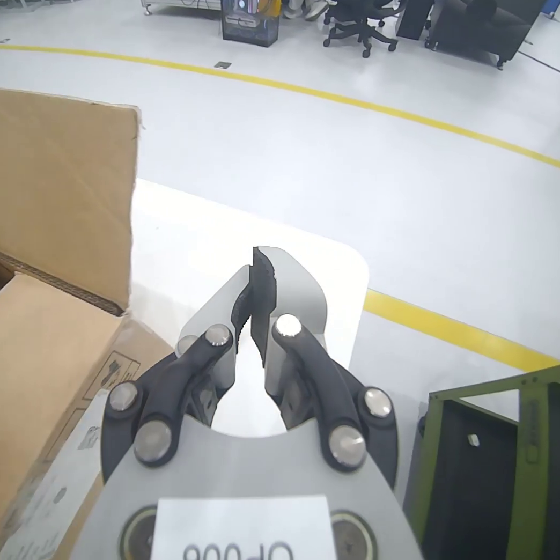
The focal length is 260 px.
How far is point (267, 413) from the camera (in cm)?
28.2
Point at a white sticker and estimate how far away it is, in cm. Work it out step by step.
Location: (278, 527)
Edge pixels: (154, 527), (331, 527)
Size in pixels = 331 - 154 = 177 px
Actual size ≈ 3.3 cm
Depth = focal length × actual size / size in pixels = 260 × 3.3 / 177 = 4.8 cm
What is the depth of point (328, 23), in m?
2.461
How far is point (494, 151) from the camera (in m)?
1.495
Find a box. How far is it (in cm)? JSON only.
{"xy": [28, 181], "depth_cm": 16.5}
